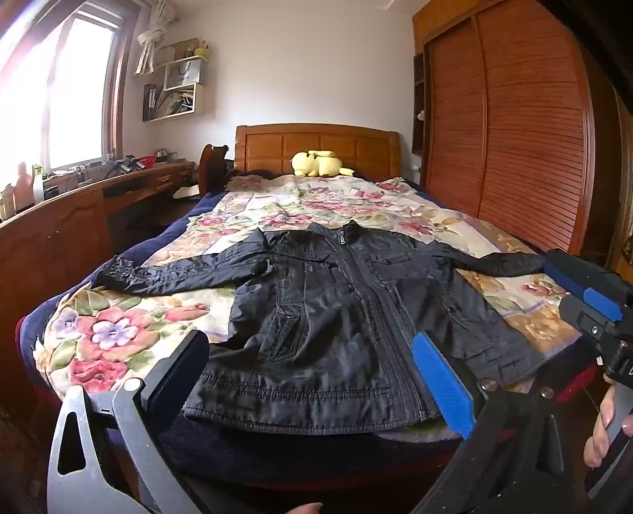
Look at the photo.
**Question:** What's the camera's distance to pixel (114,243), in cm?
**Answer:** 106.7 centimetres

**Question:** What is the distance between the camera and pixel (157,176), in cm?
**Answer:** 140.5 centimetres

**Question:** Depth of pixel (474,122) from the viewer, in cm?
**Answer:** 97.7 centimetres

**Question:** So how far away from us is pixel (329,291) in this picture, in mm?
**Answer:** 453 millimetres

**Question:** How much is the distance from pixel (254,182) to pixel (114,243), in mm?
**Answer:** 1036 millimetres

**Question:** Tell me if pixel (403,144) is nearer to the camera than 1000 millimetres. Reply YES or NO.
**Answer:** NO

